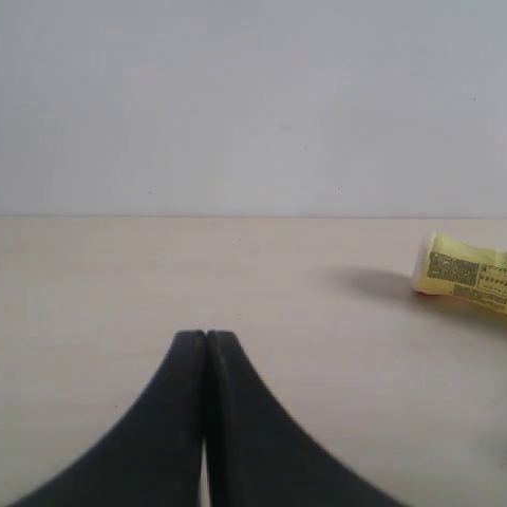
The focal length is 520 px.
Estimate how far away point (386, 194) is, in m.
0.72
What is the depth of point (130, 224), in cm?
69.8
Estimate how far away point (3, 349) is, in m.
0.46
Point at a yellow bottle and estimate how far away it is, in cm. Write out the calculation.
Position in the image: (483, 279)
Edges: (477, 304), (494, 249)
Size in pixels = √((494 − 477)² + (304 − 249)²) = 58 px
Physical size ≈ 5.6 cm
Distance from the camera = focal length × physical size / size in pixels = 520 × 5.6 / 58 = 50.2 cm
